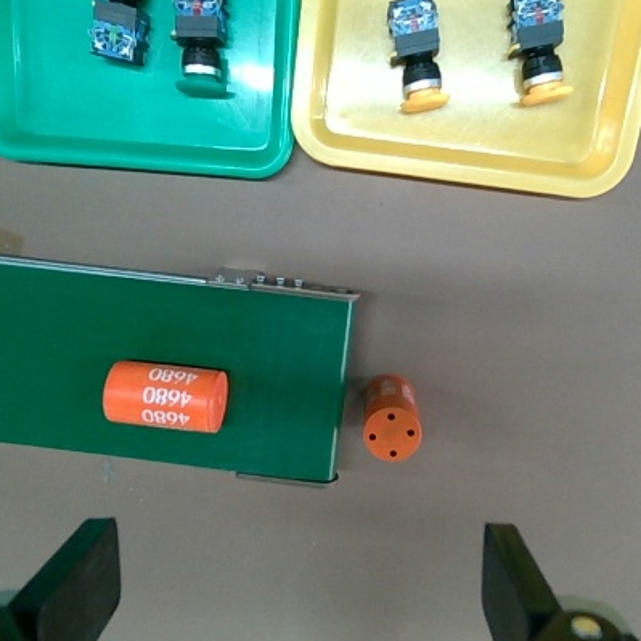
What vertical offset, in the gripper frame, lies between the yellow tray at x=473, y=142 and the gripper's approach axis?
up 6.2 inches
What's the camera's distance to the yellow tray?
19.8 inches
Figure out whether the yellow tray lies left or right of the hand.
right
